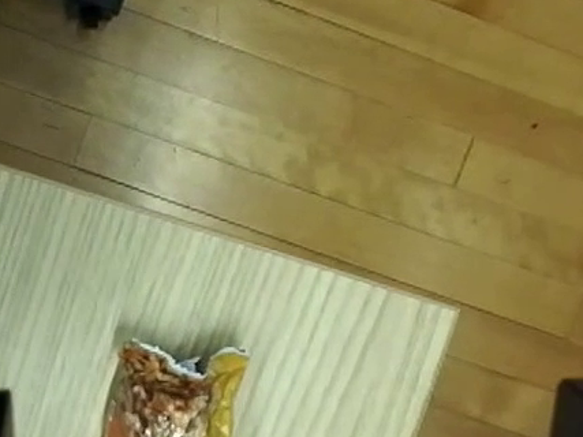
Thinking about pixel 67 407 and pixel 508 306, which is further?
pixel 508 306

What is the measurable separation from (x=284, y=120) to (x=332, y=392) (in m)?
0.747

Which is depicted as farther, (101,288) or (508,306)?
(508,306)

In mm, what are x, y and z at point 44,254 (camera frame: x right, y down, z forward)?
(-88, 12, 349)

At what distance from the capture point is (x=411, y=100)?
1134 mm

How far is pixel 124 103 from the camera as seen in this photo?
1062 mm

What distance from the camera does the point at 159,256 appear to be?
359 millimetres

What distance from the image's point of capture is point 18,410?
34.9 cm

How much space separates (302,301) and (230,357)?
0.038 meters

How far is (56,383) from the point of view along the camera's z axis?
35.2 cm

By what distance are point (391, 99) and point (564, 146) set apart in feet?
0.657

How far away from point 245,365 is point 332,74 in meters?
0.783

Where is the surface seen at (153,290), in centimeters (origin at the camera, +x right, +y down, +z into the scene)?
(-5.0, 2.6, 35.9)

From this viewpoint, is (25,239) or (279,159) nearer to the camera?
(25,239)

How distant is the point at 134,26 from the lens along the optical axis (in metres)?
1.060

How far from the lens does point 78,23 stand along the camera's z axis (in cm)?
104.6

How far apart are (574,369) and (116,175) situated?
561mm

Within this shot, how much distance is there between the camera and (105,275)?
13.95 inches

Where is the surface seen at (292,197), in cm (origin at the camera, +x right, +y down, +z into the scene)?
(-0.2, -2.2, 111.1)

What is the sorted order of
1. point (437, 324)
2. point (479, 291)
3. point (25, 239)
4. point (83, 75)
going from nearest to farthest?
point (25, 239)
point (437, 324)
point (83, 75)
point (479, 291)

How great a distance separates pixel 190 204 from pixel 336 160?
0.541ft

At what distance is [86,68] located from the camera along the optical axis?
105.0cm

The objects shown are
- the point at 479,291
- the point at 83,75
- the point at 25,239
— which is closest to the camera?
the point at 25,239
